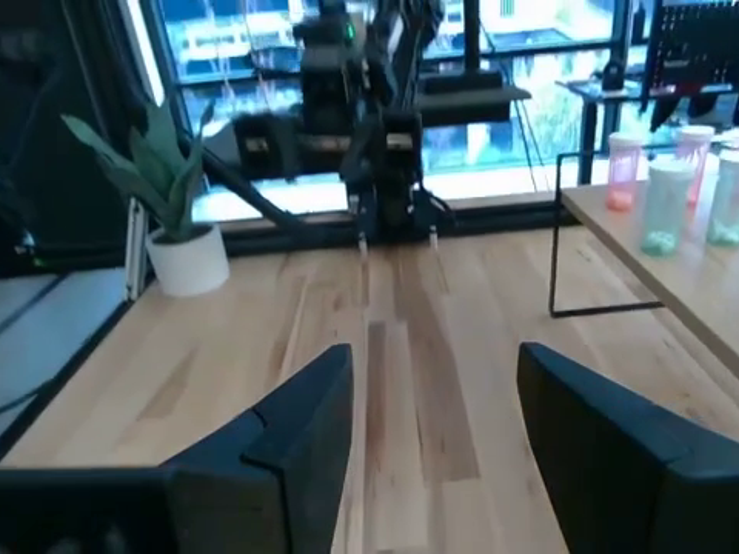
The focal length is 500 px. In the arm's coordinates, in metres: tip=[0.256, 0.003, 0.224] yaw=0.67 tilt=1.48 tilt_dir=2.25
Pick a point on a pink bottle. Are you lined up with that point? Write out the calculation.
Pink bottle: pixel (624, 140)
Where the gripper would land if it went straight down: below the picture
Error right in the picture ≈ 0.169 m
Error up in the picture ≈ 0.316 m
Picture right, in the arm's axes = (cos(yaw), sin(yaw)) = (cos(0.67), sin(0.67)) = (0.784, 0.621)
Picture up, in the arm's axes = (-sin(yaw), cos(yaw)) = (-0.621, 0.784)
Move = error right · picture right + error up · picture up = 0.169 · (0.784, 0.621) + 0.316 · (-0.621, 0.784) = (-0.064, 0.353) m
Target = tip + move = (0.256, 0.003) + (-0.064, 0.353) = (0.192, 0.356) m
Distance to move = √((-0.064)² + 0.353²) = 0.359 m
Lined up (within 0.02 m)? 0.359 ≥ 0.02, so no
